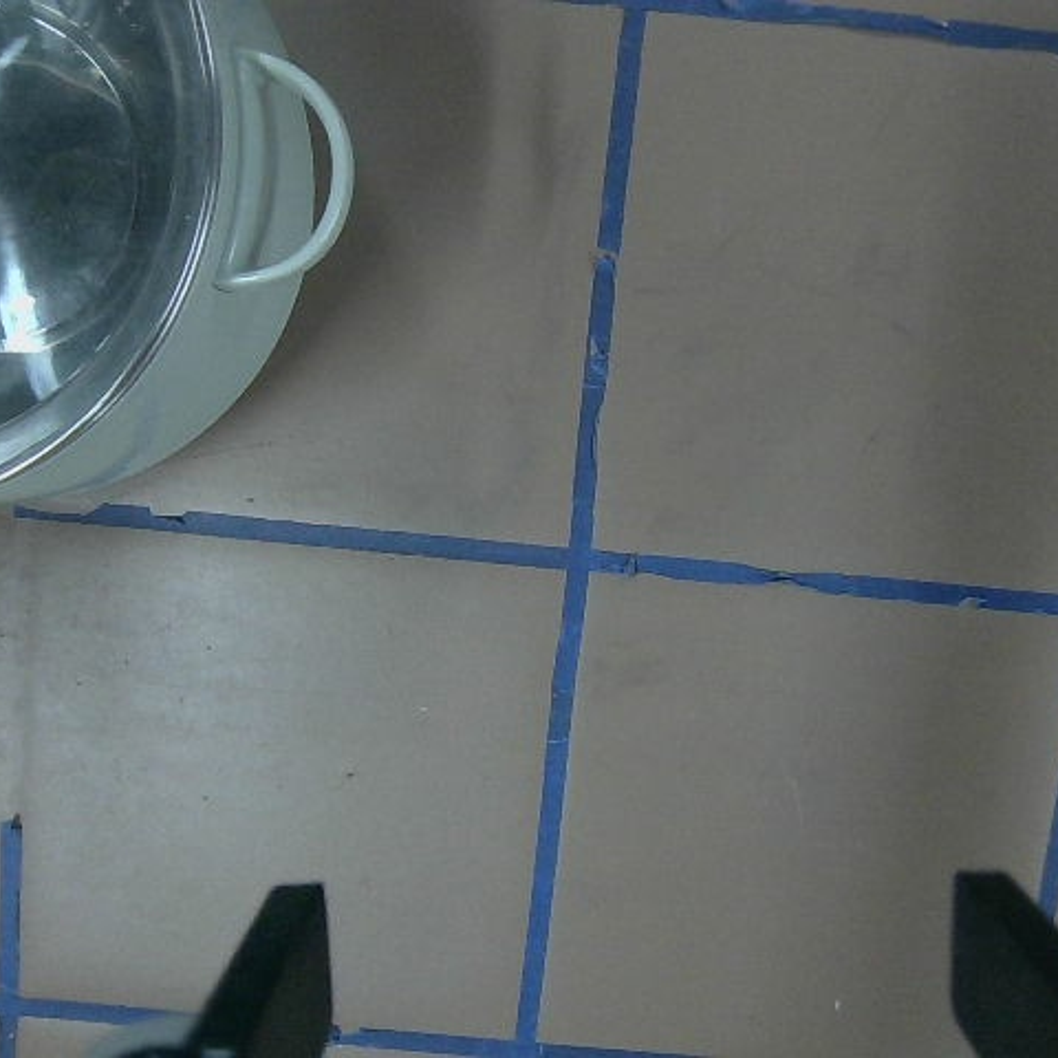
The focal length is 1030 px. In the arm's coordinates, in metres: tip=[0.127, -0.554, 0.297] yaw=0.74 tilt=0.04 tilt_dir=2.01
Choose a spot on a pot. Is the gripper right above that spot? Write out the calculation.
Pot: at (84, 241)
Where the gripper would land: (578, 612)
Gap right in the image ≈ -0.187 m
Gap up in the image ≈ 0.156 m
Image right, in the arm's axes = (cos(yaw), sin(yaw)) = (cos(0.74), sin(0.74)) = (0.738, 0.674)
Image up, in the arm's axes = (-sin(yaw), cos(yaw)) = (-0.674, 0.738)
Move = gap right × image right + gap up × image up = -0.187 × (0.738, 0.674) + 0.156 × (-0.674, 0.738) = (-0.243, -0.011) m
New position = tip + move = (0.127, -0.554) + (-0.243, -0.011) = (-0.116, -0.565) m
Length of the move = √((-0.243)² + (-0.011)²) = 0.243 m
Lined up (within 0.02 m)? 0.243 ≥ 0.02, so no
